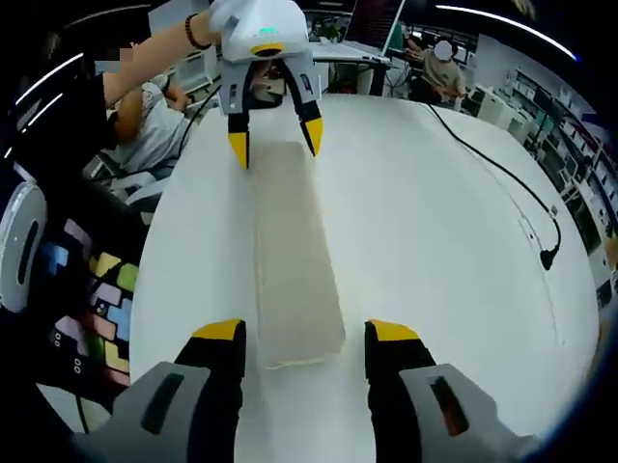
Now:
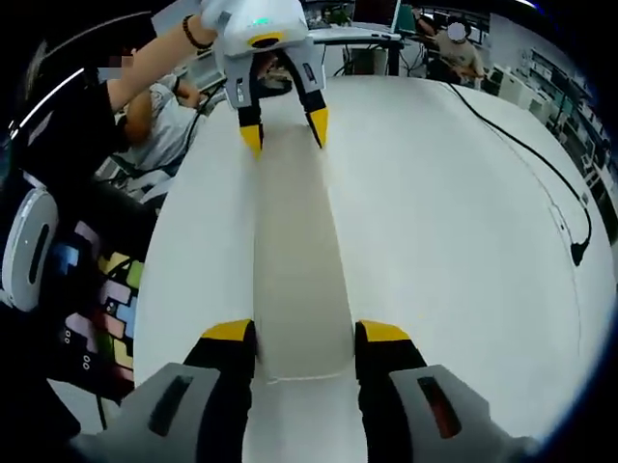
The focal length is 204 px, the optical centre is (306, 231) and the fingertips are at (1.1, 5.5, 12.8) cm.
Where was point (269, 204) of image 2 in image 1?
[268, 209]
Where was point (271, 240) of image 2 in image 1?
[270, 242]
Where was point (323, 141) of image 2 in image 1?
[317, 150]
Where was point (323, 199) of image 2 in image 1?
[315, 208]
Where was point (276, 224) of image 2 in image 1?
[274, 228]
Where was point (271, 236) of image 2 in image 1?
[270, 239]
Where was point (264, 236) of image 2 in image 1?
[263, 239]
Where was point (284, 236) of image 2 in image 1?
[282, 239]
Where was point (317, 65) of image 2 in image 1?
[314, 76]
